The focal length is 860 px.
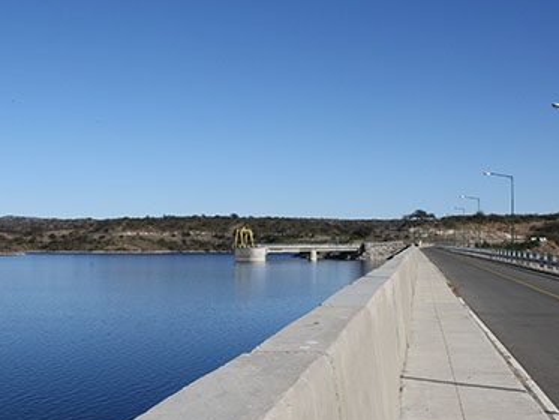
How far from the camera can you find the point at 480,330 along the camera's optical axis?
18719 millimetres

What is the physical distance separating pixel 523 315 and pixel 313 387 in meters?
20.1

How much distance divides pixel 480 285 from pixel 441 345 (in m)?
21.2

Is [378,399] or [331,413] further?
[378,399]

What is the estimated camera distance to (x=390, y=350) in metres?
9.63

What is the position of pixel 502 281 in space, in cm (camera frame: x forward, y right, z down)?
(4076, 1038, 334)

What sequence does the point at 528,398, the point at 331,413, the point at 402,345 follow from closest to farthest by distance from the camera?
1. the point at 331,413
2. the point at 528,398
3. the point at 402,345

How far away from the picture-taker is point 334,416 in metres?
4.46

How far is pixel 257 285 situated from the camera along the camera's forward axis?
73.9 m

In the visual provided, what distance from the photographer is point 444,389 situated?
464 inches

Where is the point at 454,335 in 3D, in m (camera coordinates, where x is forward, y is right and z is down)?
(17.93, 3.61, 2.59)

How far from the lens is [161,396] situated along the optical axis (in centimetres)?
2074

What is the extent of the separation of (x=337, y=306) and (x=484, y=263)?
208 feet

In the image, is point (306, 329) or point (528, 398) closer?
point (306, 329)

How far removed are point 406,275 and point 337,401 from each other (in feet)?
51.7

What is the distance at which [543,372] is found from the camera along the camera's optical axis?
13326 millimetres

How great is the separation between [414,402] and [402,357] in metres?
2.44

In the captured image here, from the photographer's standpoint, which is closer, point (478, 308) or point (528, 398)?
point (528, 398)

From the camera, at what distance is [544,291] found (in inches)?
1306

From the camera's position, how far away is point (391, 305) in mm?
11548

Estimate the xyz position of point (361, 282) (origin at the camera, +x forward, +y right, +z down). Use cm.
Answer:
(1295, 123, 109)

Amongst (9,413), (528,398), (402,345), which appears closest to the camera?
(528,398)

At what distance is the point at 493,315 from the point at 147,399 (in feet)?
30.6
